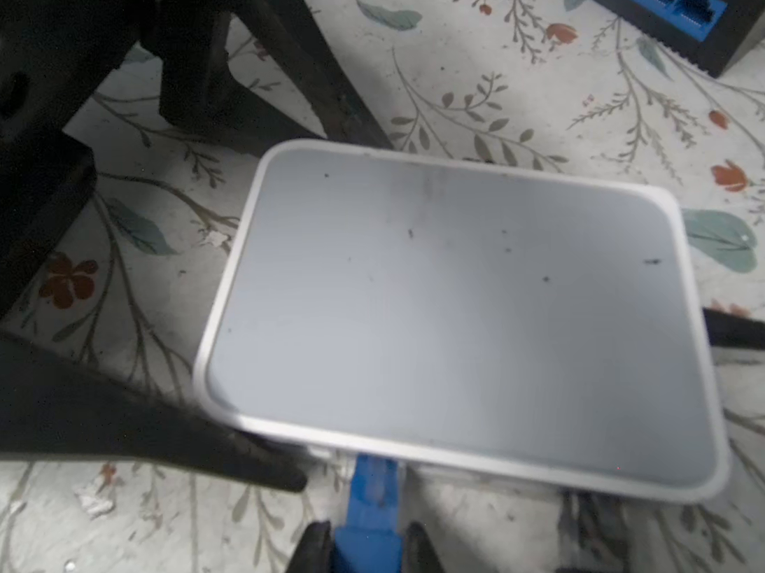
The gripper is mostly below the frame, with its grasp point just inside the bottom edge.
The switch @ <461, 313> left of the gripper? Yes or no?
No.
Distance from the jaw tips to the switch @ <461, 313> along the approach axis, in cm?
2.4
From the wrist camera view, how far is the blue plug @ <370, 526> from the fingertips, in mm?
10
